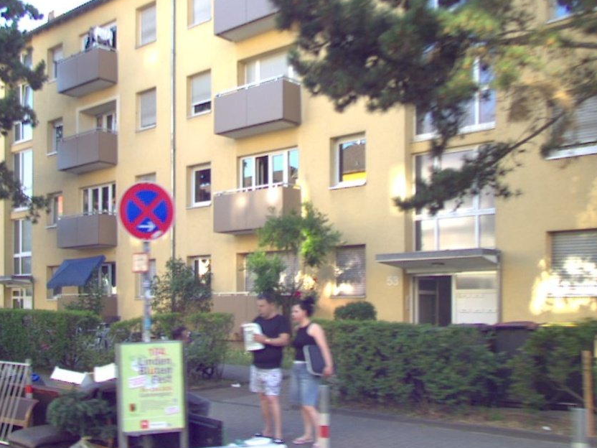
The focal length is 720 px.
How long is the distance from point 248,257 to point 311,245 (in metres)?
4.32

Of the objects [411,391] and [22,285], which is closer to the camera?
[411,391]

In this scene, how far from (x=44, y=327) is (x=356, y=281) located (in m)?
8.02

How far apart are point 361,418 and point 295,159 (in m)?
11.2

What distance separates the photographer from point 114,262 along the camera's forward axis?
24238 mm

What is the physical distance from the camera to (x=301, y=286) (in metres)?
19.3

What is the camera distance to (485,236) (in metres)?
16.8

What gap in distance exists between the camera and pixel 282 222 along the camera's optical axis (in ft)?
57.3

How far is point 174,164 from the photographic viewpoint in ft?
74.5

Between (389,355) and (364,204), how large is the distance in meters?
8.54

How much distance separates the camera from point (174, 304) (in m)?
21.9

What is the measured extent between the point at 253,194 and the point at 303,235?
9.22 ft

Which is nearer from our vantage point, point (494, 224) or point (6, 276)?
point (494, 224)

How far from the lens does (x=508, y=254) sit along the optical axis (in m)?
16.0

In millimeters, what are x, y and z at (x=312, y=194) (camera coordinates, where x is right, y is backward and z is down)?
(332, -19270, -746)

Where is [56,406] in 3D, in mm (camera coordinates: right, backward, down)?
(-2858, -8040, 2089)

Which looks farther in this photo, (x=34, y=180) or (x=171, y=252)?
(x=34, y=180)

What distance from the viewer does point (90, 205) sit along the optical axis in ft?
83.7

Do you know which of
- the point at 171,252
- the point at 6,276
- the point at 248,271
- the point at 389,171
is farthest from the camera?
the point at 6,276

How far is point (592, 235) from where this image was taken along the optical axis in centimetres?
1528

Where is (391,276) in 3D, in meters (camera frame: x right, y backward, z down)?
(2.19, -17.67, 1.25)

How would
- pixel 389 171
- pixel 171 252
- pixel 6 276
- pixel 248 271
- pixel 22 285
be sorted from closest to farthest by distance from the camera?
pixel 389 171, pixel 248 271, pixel 171 252, pixel 22 285, pixel 6 276

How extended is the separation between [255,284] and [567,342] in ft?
35.8
